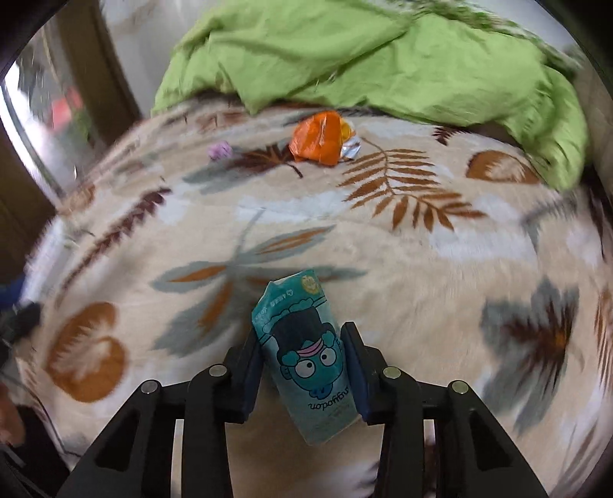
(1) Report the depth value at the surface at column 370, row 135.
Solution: About 10.9 in.
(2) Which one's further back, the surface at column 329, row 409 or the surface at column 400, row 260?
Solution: The surface at column 400, row 260.
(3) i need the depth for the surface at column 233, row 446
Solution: About 4.2 in.
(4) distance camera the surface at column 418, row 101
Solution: About 11.0 in.
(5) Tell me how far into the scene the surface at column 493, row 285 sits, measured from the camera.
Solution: About 5.5 in.
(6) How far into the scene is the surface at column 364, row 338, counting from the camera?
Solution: About 5.5 in.
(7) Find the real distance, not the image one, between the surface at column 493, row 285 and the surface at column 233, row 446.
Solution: About 8.5 in.
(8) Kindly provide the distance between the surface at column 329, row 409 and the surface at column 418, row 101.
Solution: About 16.5 in.
